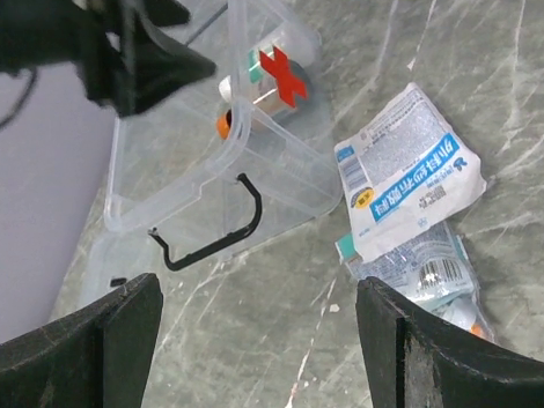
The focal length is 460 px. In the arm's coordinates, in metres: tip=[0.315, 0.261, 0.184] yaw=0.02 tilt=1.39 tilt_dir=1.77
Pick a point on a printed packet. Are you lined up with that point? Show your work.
Printed packet: pixel (406, 175)
Spot straight below the gripper: (476, 348)
Offset right in the picture ≈ -0.018 m
Offset up in the picture ≈ 0.114 m
Picture right, in the arm's axes = (cos(yaw), sin(yaw)) = (cos(0.02), sin(0.02)) = (1.000, 0.020)
Picture up, in the arm's axes = (-sin(yaw), cos(yaw)) = (-0.020, 1.000)
Move = offset right · picture right + offset up · picture up = -0.018 · (1.000, 0.020) + 0.114 · (-0.020, 1.000) = (-0.020, 0.114) m
Goal = tip + move = (0.315, 0.261) + (-0.020, 0.114) = (0.295, 0.375) m
Length of the move = √((-0.020)² + 0.114²) = 0.116 m
Lined up (within 0.02 m)? 0.116 ≥ 0.02, so no
